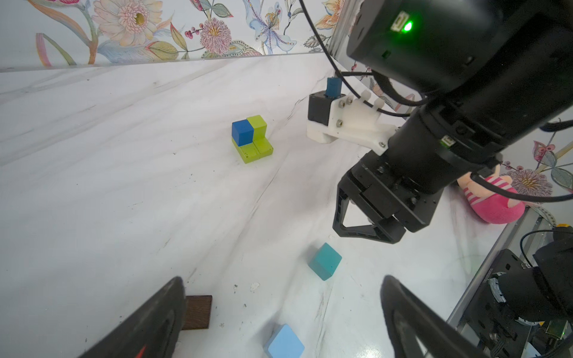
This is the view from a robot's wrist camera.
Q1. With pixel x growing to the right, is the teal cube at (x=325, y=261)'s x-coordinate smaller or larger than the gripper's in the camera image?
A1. larger

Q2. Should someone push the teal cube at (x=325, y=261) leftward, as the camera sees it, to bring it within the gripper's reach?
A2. yes

